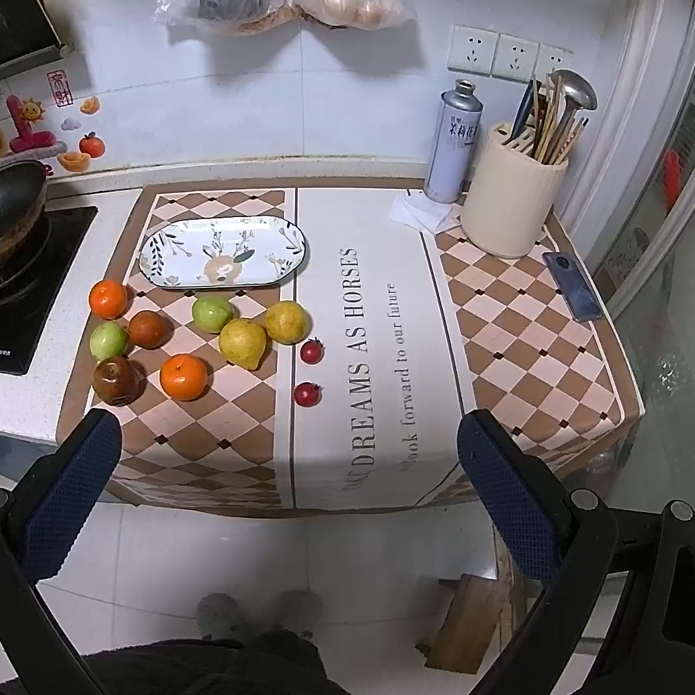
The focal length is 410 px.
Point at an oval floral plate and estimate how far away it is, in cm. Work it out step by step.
Pixel: (210, 251)
Opposite edges: (140, 256), (305, 249)
Apparent size = sqrt((305 - 140)^2 + (256 - 249)^2) = 165 px
Actual size: about 27.8 cm
Distance from the camera = focal length * actual size / apparent size = 410 * 27.8 / 165 = 69.1 cm
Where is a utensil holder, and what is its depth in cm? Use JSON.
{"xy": [512, 192], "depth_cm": 55.6}
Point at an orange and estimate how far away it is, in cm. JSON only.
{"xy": [184, 376], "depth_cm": 49.1}
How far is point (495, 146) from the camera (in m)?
0.540
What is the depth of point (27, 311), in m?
0.612
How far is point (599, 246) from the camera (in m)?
0.714
